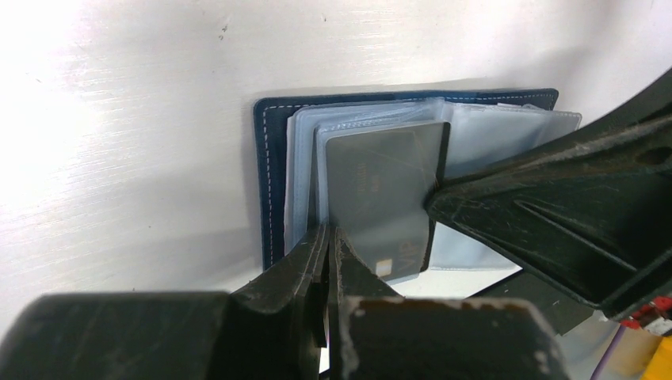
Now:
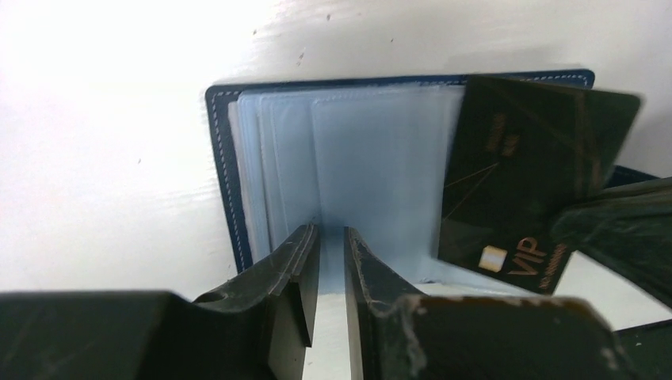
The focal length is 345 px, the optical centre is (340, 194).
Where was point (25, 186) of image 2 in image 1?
out of view
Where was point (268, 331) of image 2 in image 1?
on the gripper
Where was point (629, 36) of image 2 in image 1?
[512, 38]
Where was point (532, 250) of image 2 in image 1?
moved
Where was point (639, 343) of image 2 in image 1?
[507, 291]
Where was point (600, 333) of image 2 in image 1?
on the gripper
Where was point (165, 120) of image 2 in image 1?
[24, 104]
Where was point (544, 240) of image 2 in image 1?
moved
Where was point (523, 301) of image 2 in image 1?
on the gripper
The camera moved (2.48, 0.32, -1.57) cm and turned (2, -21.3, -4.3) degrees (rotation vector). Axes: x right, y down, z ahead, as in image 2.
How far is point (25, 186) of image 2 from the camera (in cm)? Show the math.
Match in image 1: out of view, so can't triangulate
Estimated depth ≈ 14.3 cm
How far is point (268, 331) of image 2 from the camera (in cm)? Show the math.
Match in image 1: it moves with the camera, so can't triangulate
Estimated depth ≈ 6.3 cm
